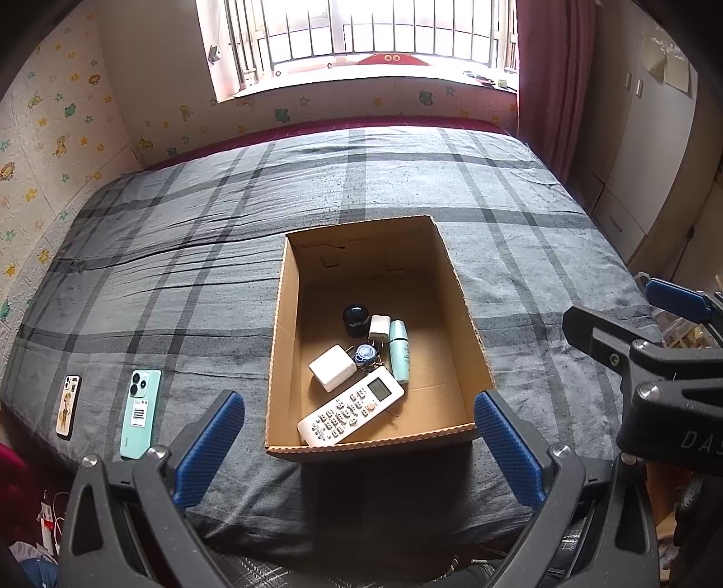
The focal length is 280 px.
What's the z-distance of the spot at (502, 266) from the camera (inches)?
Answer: 18.4 inches.
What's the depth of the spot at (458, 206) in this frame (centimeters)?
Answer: 58.1 centimeters.
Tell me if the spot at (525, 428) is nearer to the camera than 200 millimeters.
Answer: Yep.
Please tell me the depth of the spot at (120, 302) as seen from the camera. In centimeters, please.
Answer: 49.1 centimeters.
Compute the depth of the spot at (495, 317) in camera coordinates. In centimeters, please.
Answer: 40.7 centimeters.
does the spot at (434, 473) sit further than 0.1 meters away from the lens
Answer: Yep.
